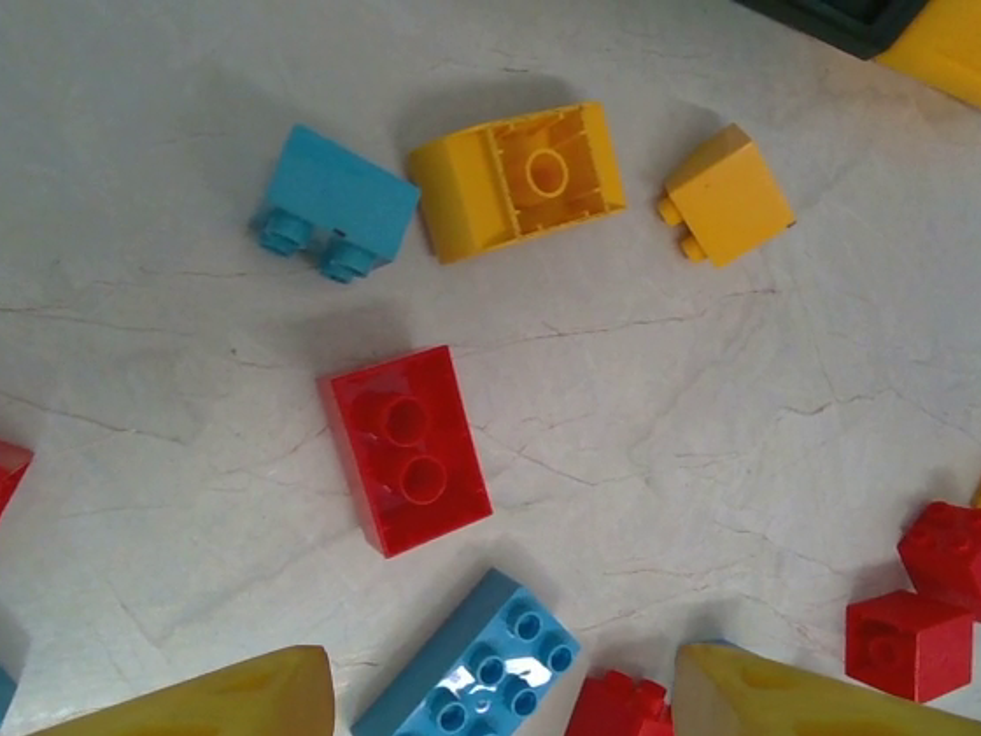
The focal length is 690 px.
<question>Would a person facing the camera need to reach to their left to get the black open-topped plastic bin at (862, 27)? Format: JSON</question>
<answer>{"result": "yes"}</answer>
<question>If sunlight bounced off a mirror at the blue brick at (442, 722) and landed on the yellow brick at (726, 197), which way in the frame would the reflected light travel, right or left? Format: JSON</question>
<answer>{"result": "right"}</answer>
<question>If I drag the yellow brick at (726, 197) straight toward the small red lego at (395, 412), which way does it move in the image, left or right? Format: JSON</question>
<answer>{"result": "left"}</answer>
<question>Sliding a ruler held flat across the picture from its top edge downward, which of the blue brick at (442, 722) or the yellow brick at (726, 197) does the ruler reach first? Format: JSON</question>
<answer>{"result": "the yellow brick"}</answer>
